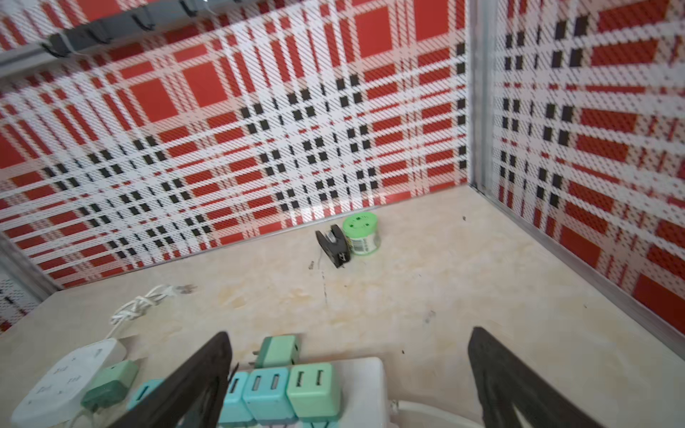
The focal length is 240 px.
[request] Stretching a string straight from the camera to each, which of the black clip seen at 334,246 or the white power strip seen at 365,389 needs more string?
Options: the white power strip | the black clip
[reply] the black clip
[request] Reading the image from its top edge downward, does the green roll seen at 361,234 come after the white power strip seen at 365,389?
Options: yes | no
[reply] no
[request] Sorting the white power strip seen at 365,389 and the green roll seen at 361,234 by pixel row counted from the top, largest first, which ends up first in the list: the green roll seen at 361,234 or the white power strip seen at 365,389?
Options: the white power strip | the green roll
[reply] the white power strip
